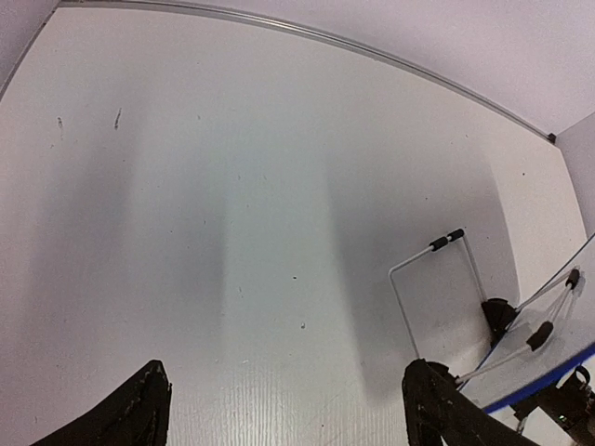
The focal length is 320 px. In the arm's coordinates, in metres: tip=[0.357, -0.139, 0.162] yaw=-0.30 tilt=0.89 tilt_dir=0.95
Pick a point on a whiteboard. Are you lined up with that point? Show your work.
Whiteboard: at (219, 183)
Going straight down, the gripper lands at: (218, 352)
Error right in the picture ≈ -0.008 m
Error up in the picture ≈ 0.148 m
Picture right, in the arm's axes = (cos(yaw), sin(yaw)) = (cos(-0.30), sin(-0.30)) = (0.955, -0.296)
Picture up, in the arm's axes = (-sin(yaw), cos(yaw)) = (0.296, 0.955)
Move = error right × picture right + error up × picture up = -0.008 × (0.955, -0.296) + 0.148 × (0.296, 0.955) = (0.036, 0.144) m
Goal = tip + move = (0.357, -0.139) + (0.036, 0.144) = (0.393, 0.005) m
Length of the move = √(0.036² + 0.144²) = 0.148 m
Lined up (within 0.02 m)? 0.148 ≥ 0.02, so no
